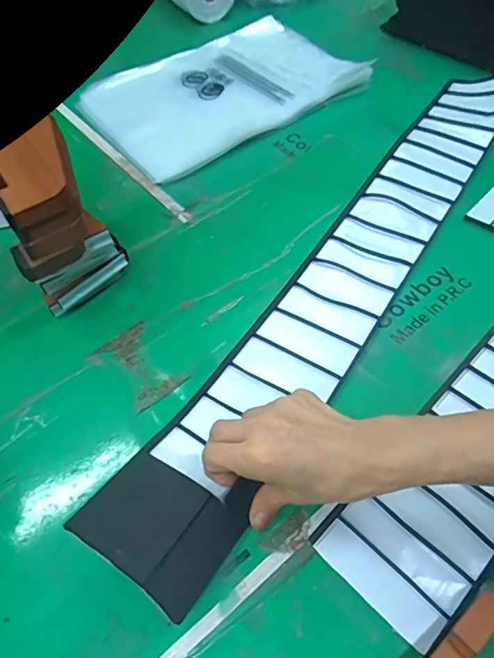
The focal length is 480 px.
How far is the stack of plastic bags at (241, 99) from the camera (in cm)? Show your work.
Opposite edges: (136, 166), (371, 63)
Real span ~ 37.0 cm
Span in the image = sqrt((371 - 136)**2 + (166 - 63)**2) = 257 px
Depth = focal length * real span / span in the image = 480 * 37.0 / 257 = 69.1 cm
